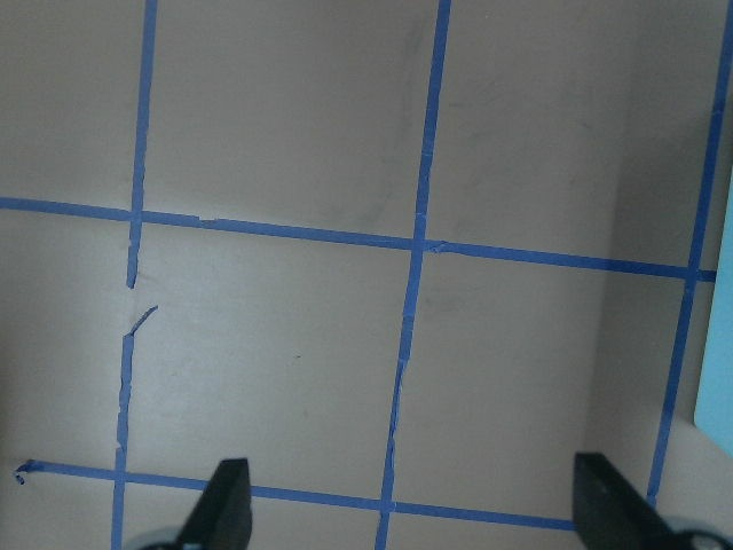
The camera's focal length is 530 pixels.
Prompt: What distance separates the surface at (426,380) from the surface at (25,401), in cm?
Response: 36.6 cm

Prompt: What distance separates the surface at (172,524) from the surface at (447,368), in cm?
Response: 29.4 cm

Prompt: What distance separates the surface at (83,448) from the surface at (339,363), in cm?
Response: 25.1 cm

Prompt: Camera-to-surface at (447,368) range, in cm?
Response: 46.8 cm

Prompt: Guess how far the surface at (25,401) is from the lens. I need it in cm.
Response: 48.1 cm

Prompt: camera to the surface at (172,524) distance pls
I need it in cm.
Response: 49.1 cm

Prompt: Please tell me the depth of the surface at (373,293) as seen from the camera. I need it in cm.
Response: 46.2 cm

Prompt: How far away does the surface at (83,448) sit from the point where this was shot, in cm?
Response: 48.5 cm

